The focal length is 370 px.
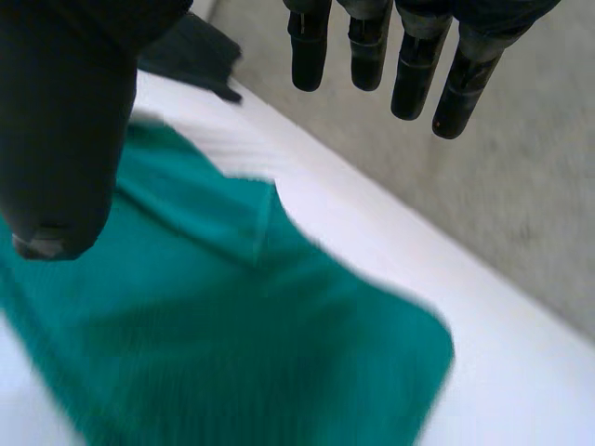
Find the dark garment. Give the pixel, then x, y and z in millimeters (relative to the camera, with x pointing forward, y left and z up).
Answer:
[191,51], at (594, 168, 275)

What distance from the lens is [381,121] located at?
0.63m

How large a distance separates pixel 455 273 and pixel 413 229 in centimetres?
9.1

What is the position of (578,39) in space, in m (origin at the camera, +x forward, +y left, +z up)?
(0.470, -0.367, 0.233)

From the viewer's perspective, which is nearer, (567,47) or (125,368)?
(125,368)

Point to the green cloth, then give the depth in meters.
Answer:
(231, 334), 0.180 meters

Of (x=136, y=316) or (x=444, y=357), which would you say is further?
(x=444, y=357)

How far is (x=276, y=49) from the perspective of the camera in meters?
0.74

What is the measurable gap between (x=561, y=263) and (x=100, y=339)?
571 millimetres

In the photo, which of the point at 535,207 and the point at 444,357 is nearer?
the point at 444,357

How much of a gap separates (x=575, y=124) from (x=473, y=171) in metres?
0.14

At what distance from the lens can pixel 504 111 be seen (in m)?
0.53

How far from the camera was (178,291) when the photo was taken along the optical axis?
0.644 ft

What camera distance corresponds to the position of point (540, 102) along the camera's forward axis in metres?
0.50

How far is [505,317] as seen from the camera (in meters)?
0.42

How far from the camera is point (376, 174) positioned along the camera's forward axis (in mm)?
649

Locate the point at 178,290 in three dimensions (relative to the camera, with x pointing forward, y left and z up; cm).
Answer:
(19.6, 6.2, -3.8)

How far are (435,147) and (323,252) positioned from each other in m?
0.36

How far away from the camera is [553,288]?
51.3 cm
